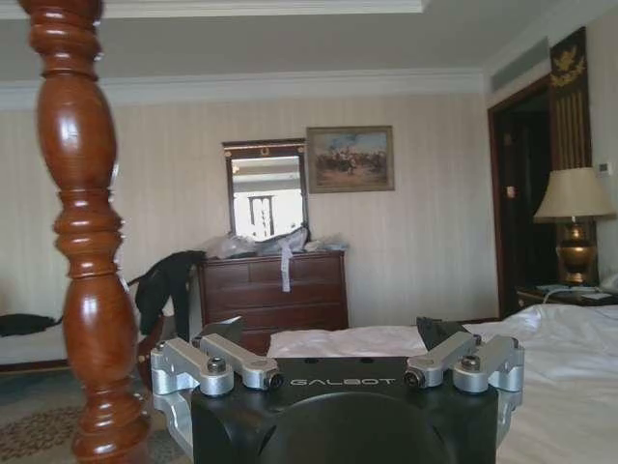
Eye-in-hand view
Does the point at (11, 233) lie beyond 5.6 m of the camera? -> no
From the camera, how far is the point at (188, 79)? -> 3.45 m
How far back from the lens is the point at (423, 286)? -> 3.67 m
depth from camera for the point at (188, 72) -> 3.34 m
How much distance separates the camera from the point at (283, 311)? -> 3.05 m
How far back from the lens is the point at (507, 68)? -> 3.34 m
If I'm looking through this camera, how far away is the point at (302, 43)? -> 3.00 m
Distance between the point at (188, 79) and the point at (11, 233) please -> 2.08 m
